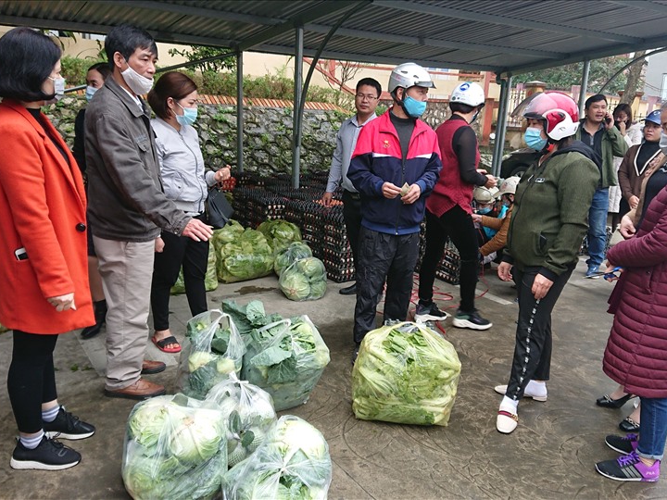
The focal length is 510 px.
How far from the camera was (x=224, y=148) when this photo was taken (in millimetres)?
10304

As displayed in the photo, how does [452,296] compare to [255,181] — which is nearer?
[452,296]

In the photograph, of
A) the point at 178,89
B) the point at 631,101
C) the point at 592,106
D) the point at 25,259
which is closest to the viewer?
the point at 25,259

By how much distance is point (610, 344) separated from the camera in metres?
2.66

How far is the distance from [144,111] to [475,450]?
257cm

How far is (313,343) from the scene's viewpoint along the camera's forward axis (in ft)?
9.48

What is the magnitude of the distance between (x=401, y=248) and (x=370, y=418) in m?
1.19

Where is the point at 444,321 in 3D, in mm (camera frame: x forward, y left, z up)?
(4500, -987, -640)

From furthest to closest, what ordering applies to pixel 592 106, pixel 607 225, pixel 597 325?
pixel 607 225 → pixel 592 106 → pixel 597 325

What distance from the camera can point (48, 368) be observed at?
245 cm

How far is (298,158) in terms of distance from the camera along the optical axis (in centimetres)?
625

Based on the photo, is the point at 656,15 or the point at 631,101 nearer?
the point at 656,15

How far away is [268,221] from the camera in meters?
5.86

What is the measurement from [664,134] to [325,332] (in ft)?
8.87

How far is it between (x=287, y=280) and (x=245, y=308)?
175cm

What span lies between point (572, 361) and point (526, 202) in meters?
1.72

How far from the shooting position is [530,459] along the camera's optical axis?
2.71 metres

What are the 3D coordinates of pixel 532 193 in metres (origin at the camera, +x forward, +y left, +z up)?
(2.82, -1.11, 0.32)

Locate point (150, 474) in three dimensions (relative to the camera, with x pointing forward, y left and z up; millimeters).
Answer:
(2018, 724, -889)

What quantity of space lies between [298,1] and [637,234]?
409 cm

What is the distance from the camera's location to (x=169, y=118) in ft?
10.5

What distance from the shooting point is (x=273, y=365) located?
2.76m

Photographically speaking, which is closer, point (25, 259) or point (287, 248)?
point (25, 259)
